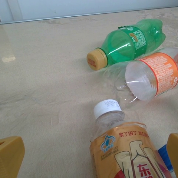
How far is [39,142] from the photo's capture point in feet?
0.549

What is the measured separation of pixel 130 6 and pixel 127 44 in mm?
415

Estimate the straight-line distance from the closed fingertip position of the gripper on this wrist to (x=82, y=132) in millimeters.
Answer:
85

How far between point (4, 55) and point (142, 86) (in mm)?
252

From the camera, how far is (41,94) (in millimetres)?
213

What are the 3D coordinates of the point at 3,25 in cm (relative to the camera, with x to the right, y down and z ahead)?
(-20.6, -15.5, 35.1)

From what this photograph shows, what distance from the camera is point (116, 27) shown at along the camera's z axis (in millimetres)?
362

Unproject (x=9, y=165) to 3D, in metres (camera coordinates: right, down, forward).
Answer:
(-0.044, 0.043, 0.082)

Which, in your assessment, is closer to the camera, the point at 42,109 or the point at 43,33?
the point at 42,109

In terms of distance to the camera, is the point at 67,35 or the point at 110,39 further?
the point at 67,35

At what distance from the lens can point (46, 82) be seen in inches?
9.00

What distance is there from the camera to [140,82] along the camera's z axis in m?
0.169

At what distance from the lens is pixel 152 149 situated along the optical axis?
113mm

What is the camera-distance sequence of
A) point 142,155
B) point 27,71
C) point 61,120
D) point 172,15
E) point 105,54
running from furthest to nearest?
point 172,15 > point 27,71 > point 105,54 > point 61,120 > point 142,155

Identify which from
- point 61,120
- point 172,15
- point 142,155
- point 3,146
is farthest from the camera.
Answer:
point 172,15

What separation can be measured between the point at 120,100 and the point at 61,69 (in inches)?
4.77

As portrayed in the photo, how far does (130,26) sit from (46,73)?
15.9cm

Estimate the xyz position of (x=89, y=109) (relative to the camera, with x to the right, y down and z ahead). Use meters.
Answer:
(0.000, 0.028, 0.198)

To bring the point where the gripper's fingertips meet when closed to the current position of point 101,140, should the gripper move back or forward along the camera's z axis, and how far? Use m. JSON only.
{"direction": "forward", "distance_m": 0.029}

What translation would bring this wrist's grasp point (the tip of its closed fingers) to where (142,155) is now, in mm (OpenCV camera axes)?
(36, 15, 11)

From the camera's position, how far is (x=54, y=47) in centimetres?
29.4

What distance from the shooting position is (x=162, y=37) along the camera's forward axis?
258 mm

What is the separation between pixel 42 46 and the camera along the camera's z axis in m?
0.296

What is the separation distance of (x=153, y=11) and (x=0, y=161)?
0.528m

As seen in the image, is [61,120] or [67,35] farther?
[67,35]

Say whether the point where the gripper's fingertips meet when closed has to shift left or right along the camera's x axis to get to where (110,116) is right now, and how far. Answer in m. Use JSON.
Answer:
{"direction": "right", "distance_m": 0.018}

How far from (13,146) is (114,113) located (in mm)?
94
